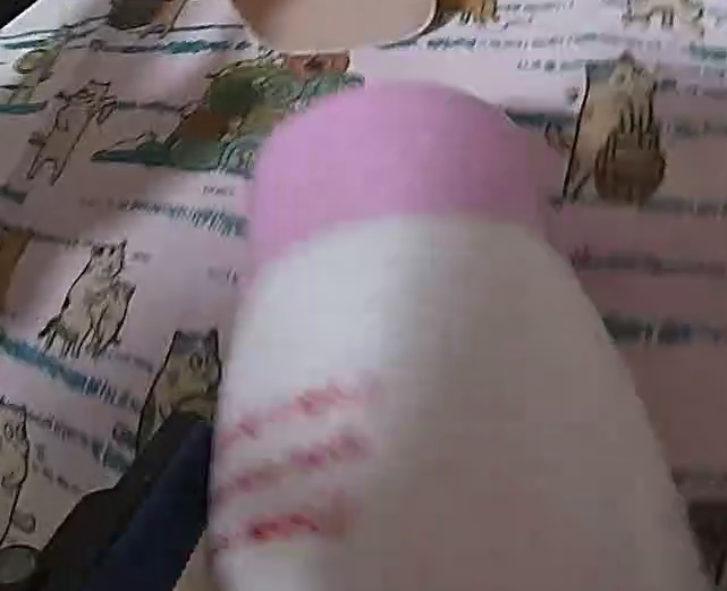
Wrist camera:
(1) Give me the range from the camera to the spot at <704, 230>. Use inches. Format: JSON
Solution: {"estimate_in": 6.1}
(2) Give me the range from the camera to the spot at <49, 406>. Use inches. Format: JSON
Solution: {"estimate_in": 8.1}
(3) Give me the range from the camera to the spot at <430, 550>. Use inches. Format: JSON
Solution: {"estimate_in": 3.3}
(4) Give me the range from the camera to the spot at <79, 323>. Use inches. Format: JSON
Solution: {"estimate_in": 8.5}
